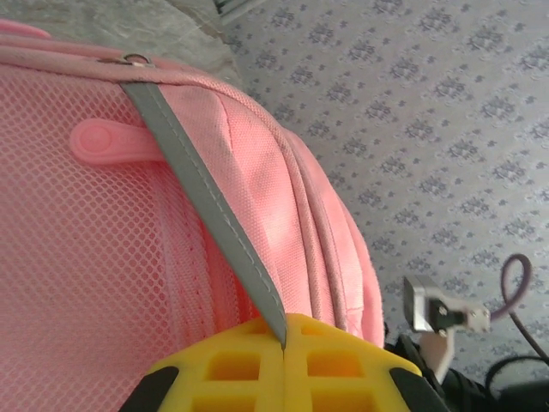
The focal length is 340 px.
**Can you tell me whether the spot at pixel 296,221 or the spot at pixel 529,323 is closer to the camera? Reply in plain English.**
the spot at pixel 296,221

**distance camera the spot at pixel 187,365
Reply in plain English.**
Depth: 65 mm.

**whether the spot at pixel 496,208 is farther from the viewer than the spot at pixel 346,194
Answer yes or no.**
no

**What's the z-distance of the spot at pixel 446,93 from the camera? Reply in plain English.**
Depth: 603 mm.

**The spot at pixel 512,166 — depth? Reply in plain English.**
602 mm.

